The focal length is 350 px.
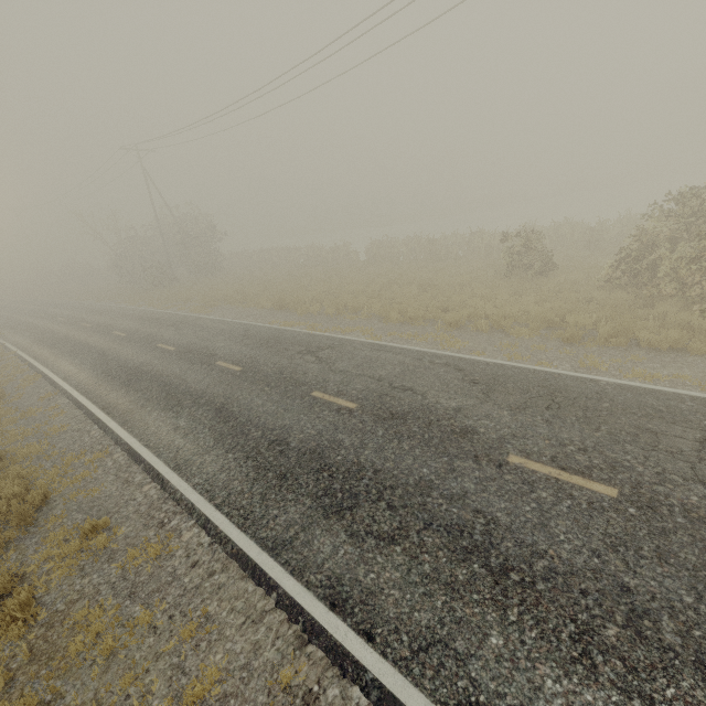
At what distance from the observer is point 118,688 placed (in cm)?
410

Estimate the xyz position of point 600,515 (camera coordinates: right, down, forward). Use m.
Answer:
(3.35, 2.20, 4.77)

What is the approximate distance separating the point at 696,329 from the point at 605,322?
6.42ft

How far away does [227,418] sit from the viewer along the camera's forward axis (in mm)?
8836

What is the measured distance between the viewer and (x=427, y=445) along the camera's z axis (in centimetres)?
665

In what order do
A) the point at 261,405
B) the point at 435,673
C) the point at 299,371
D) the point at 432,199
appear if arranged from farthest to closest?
the point at 432,199 → the point at 299,371 → the point at 261,405 → the point at 435,673

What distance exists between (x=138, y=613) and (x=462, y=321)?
11375mm

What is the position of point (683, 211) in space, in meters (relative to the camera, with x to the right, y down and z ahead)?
(10.57, -4.54, 11.30)

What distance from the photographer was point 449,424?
23.3ft

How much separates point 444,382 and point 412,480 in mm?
3387

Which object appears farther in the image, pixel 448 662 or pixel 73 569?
pixel 73 569

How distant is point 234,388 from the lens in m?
10.3

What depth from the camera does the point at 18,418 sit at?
11586mm

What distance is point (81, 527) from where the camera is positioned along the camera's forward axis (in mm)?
6566

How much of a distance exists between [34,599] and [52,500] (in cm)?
266

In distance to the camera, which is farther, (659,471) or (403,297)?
(403,297)

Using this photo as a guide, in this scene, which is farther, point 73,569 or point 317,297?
point 317,297

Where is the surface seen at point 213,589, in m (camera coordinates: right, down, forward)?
(-1.98, 3.36, 5.01)

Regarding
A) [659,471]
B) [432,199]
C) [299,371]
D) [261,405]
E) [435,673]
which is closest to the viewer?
[435,673]

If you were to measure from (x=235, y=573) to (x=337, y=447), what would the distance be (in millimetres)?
2703

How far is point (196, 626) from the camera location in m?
4.60
